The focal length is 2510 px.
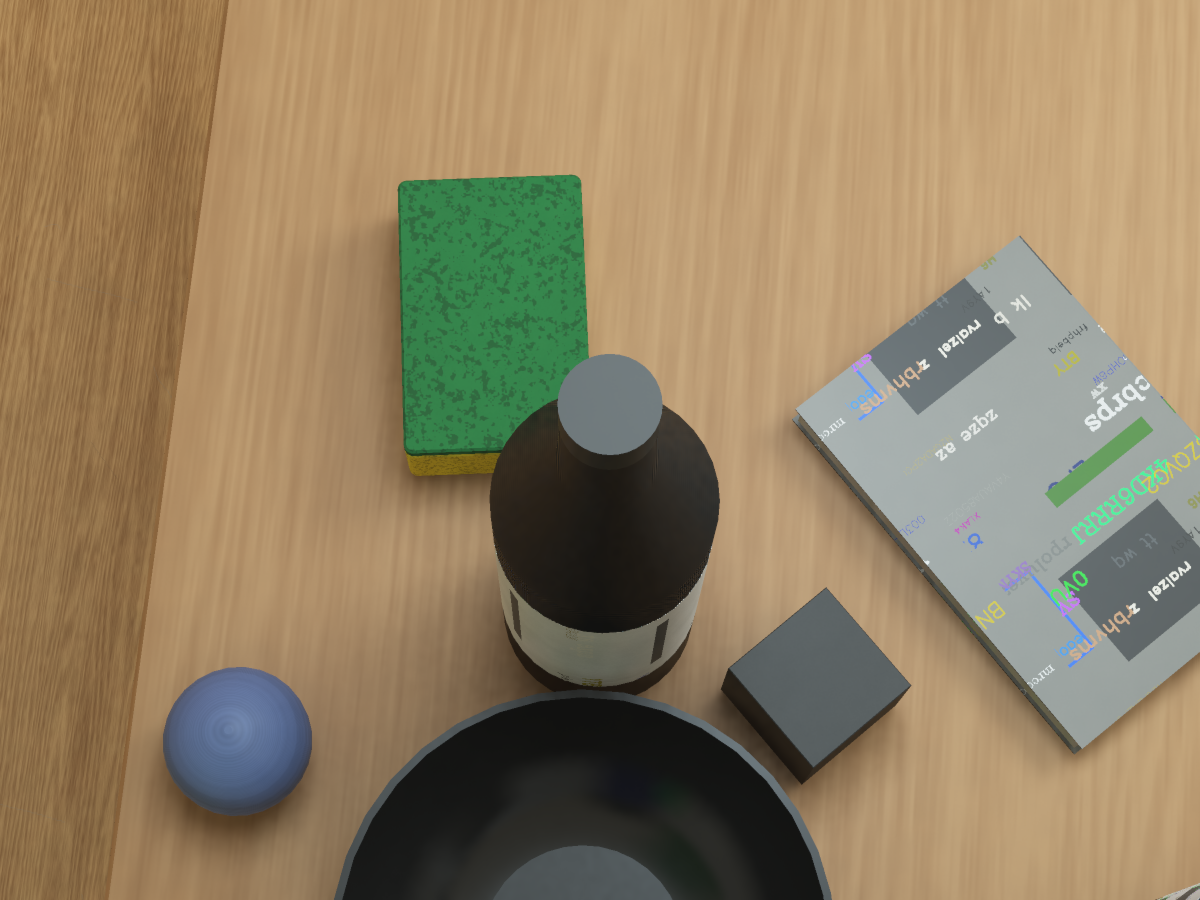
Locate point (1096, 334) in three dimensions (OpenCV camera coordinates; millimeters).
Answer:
(202, -47, 1022)

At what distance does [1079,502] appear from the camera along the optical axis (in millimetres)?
1004

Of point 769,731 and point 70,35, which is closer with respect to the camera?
point 769,731

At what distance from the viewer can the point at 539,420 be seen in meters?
0.818

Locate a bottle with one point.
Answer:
[602,531]

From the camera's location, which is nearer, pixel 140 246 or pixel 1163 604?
pixel 1163 604

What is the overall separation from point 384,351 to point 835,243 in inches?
7.60

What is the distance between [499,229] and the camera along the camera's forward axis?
100.7cm

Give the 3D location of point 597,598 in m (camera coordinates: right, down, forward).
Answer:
(-0.001, 0.048, 0.811)

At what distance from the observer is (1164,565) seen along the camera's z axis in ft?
3.273

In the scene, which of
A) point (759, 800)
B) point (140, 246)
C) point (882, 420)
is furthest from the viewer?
point (140, 246)

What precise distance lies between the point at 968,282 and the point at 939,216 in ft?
0.128

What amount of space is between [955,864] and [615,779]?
0.138 metres

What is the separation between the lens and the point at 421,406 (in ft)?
3.240

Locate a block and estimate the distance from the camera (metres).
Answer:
(814, 685), 0.950 metres

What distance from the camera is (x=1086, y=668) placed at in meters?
0.987

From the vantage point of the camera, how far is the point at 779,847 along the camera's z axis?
949mm

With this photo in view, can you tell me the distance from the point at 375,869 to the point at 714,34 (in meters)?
0.382

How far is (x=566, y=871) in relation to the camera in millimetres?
976
